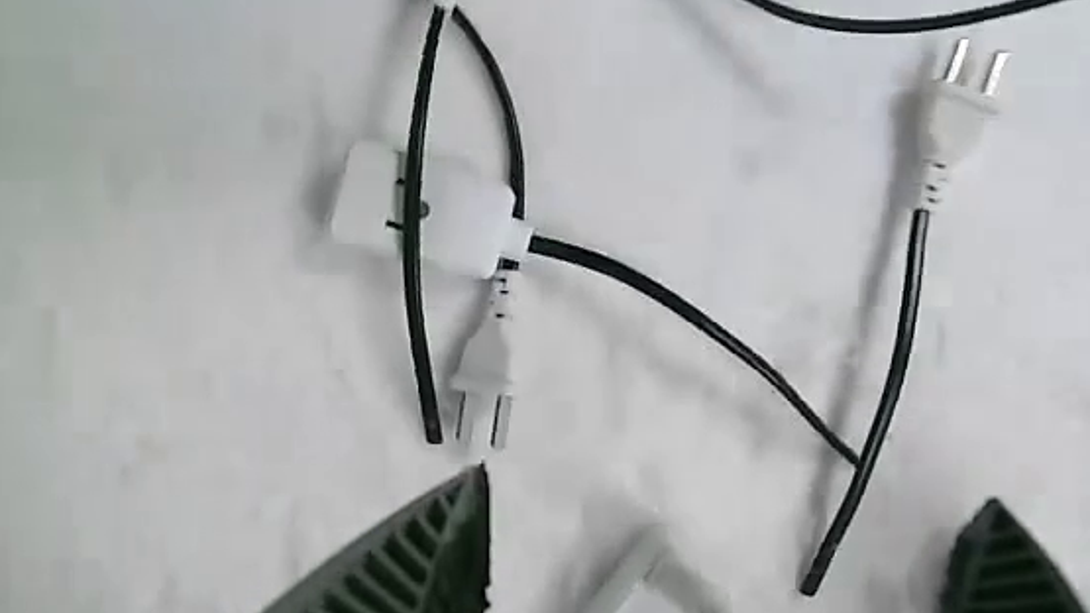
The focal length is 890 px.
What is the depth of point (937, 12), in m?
0.25
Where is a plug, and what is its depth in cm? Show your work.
Location: (961, 107)
Edge pixels: (927, 209), (971, 77)
Size in the image = sqrt((971 - 927)^2 + (209 - 77)^2) = 139 px
True size ≈ 3.9 cm
Distance = focal length * true size / size in the image = 890 * 3.9 / 139 = 25.0 cm
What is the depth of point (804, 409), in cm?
26.8
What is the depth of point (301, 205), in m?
0.26
